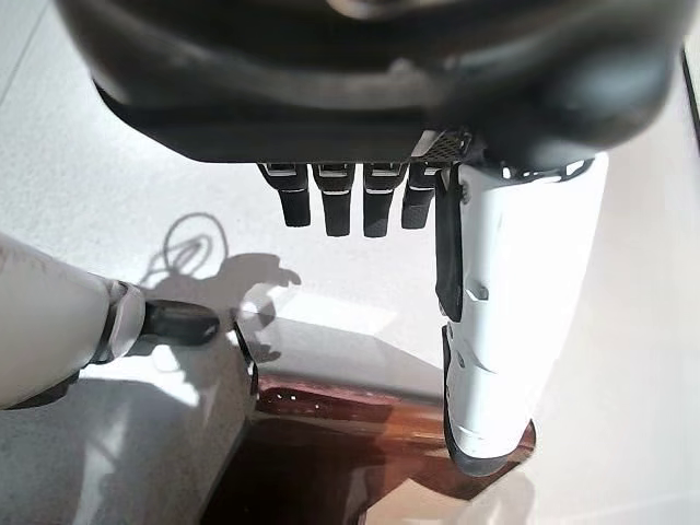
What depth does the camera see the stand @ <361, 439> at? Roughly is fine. 0.26 m.
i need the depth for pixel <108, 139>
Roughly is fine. 0.55 m.
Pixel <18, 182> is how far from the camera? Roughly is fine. 0.50 m.
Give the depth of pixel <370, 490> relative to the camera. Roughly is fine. 0.29 m.
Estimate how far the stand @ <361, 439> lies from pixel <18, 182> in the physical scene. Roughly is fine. 0.59 m.
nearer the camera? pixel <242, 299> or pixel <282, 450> Pixel <282, 450>.
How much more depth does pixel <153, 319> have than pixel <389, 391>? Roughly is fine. 0.21 m.
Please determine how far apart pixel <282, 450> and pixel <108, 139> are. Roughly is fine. 0.56 m.
